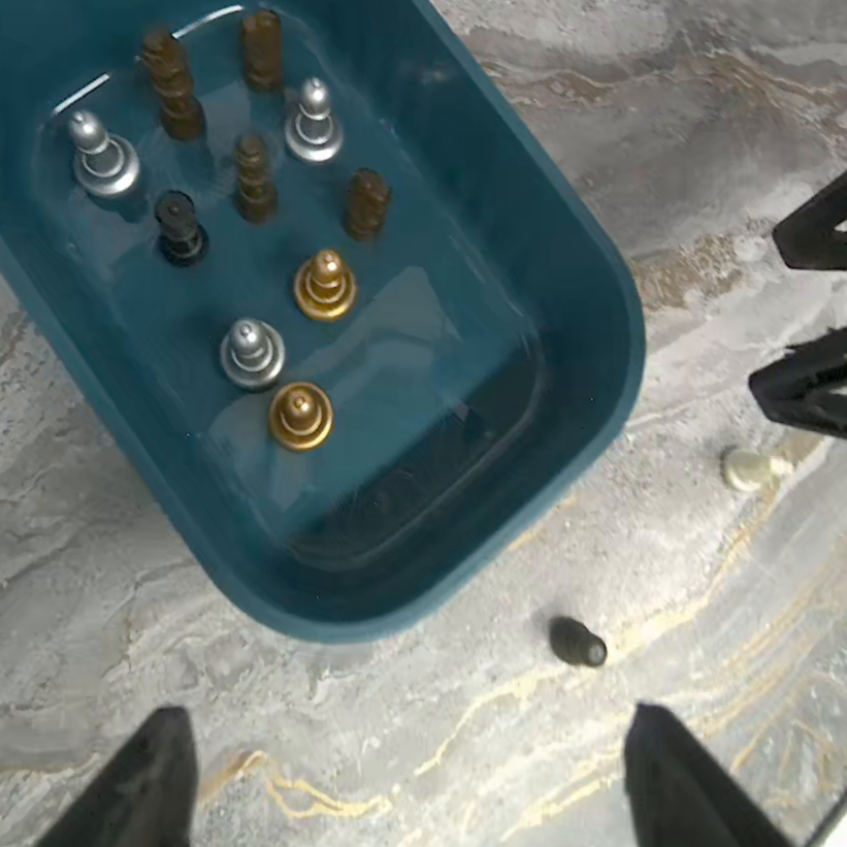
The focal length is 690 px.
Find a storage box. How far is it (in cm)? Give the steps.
Position in the image: (408, 609)
Edges: (72, 377), (489, 81)
Apparent size = sqrt((489 - 72)^2 + (377 - 81)^2) = 511 px
Actual size: about 16.2 cm
Distance = focal length * actual size / apparent size = 690 * 16.2 / 511 = 21.9 cm
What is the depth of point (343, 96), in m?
0.30
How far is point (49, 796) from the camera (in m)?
0.23
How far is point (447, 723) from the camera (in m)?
0.26
